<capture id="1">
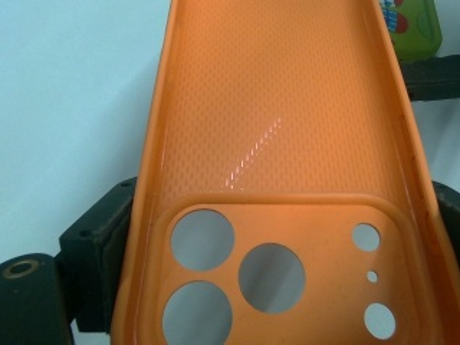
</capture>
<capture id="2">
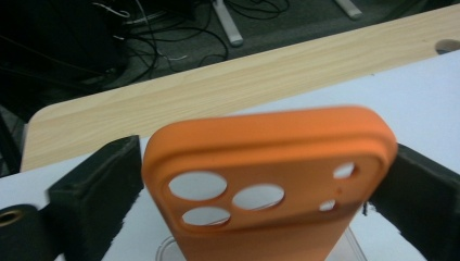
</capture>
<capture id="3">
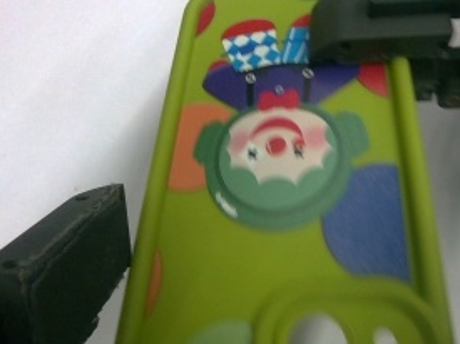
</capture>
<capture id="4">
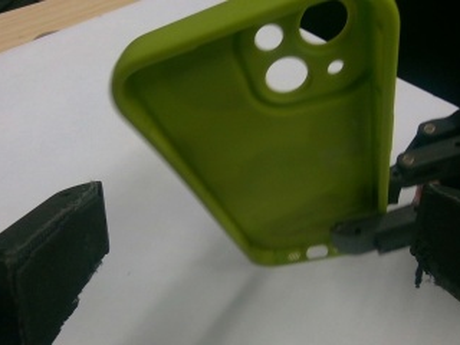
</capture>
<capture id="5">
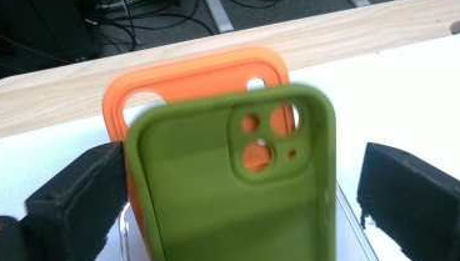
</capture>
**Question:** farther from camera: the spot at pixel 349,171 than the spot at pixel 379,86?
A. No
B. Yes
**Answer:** A

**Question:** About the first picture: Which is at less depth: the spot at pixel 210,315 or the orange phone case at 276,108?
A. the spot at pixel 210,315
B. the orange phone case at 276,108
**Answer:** B

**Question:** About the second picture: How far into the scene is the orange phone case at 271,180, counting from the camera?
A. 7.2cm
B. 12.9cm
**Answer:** A

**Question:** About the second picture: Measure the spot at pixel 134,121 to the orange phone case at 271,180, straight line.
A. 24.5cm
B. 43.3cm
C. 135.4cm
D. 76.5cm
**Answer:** A

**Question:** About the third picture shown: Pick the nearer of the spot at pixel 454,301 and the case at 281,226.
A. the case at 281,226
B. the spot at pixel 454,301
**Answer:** A

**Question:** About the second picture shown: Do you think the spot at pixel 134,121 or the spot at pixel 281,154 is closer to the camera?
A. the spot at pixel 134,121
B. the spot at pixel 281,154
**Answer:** B

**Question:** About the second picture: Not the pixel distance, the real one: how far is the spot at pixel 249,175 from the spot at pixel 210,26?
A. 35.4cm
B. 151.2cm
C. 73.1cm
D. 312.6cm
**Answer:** B

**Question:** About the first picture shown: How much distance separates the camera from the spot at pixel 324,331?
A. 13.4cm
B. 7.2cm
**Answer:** B

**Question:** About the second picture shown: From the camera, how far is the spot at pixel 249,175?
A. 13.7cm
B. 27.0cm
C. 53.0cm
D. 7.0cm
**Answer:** D

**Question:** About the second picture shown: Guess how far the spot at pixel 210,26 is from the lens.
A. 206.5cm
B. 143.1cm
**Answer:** B

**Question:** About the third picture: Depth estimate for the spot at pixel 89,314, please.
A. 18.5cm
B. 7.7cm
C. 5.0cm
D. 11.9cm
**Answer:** B

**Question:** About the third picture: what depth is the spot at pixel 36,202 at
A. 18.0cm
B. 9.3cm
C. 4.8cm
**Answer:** A

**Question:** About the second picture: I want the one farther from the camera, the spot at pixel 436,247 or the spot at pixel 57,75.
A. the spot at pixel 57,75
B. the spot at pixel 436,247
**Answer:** A

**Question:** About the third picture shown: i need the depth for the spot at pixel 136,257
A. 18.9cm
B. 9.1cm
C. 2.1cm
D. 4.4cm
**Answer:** B

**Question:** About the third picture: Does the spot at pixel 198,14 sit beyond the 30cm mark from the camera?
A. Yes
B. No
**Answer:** B

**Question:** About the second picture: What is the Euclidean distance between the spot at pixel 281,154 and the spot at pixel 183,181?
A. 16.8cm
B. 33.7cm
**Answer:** A

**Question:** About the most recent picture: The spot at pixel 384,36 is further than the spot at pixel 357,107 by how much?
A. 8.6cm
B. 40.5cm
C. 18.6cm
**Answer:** A

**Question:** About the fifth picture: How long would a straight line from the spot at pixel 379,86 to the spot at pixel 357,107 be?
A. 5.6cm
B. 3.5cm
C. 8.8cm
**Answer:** B

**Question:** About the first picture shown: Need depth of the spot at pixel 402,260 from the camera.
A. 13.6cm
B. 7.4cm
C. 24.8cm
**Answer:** B

